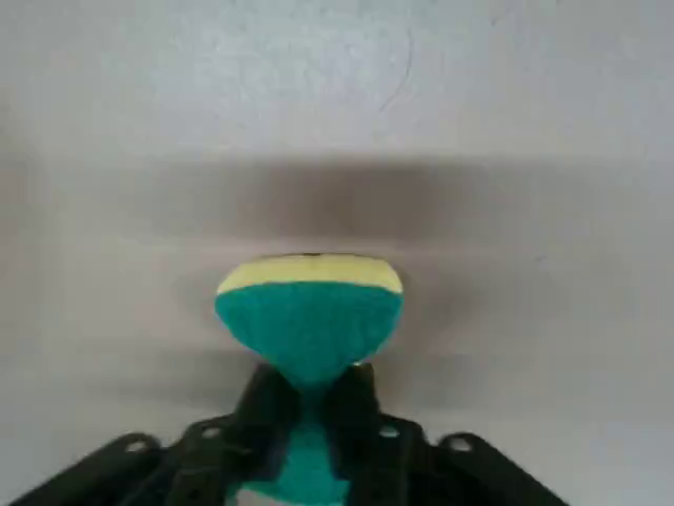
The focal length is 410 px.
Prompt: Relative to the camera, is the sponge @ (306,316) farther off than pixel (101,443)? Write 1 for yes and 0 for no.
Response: 0

